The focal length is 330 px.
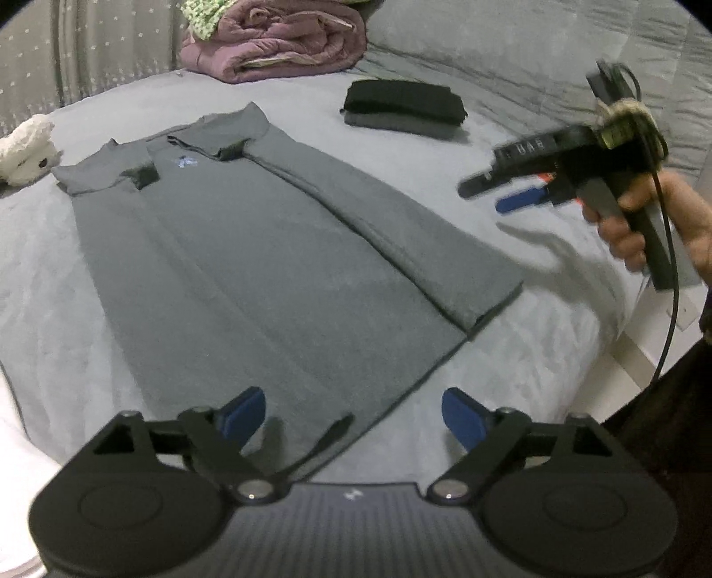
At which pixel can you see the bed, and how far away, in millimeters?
[525, 337], 235 millimeters

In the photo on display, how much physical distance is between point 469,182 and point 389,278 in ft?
0.37

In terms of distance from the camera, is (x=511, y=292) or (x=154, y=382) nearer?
(x=154, y=382)

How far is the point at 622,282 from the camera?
1.039ft

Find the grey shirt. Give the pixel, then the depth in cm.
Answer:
(249, 248), 25.9 cm

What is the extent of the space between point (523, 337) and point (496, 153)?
144 mm

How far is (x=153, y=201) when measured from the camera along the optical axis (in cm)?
29.7

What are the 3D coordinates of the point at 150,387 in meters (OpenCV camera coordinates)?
(-0.121, 0.044, 0.169)

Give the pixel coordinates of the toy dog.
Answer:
(26, 148)

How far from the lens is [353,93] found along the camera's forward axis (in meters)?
0.51

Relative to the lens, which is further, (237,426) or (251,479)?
(237,426)

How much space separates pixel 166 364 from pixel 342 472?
0.12 metres

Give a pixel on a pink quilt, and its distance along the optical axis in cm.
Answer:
(276, 38), 71.7 cm

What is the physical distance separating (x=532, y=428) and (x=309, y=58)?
3.649 ft

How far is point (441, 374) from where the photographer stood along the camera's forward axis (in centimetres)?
20.6

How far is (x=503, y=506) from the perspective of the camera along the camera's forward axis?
0.05m

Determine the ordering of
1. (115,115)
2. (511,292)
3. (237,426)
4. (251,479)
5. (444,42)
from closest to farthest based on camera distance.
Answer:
(251,479), (237,426), (511,292), (115,115), (444,42)

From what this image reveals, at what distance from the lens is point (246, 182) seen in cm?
33.3

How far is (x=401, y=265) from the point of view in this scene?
0.26 m

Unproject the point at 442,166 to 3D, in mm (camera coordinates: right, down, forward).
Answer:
(127, -208, 430)

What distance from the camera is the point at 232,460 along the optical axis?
2.75 inches
